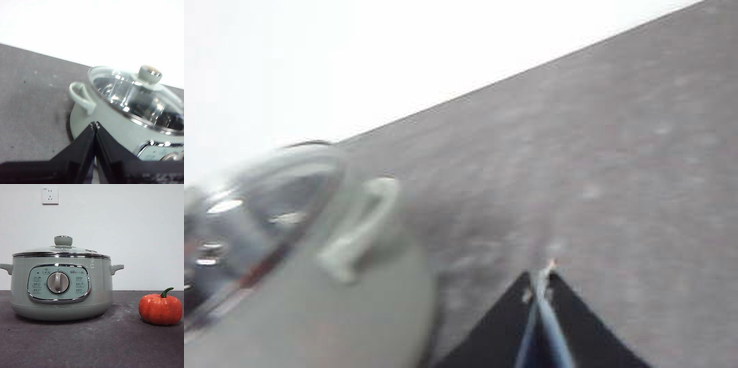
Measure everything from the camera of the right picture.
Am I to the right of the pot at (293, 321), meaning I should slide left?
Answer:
Yes.
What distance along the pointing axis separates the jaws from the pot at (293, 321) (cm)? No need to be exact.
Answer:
Approximately 17 centimetres.
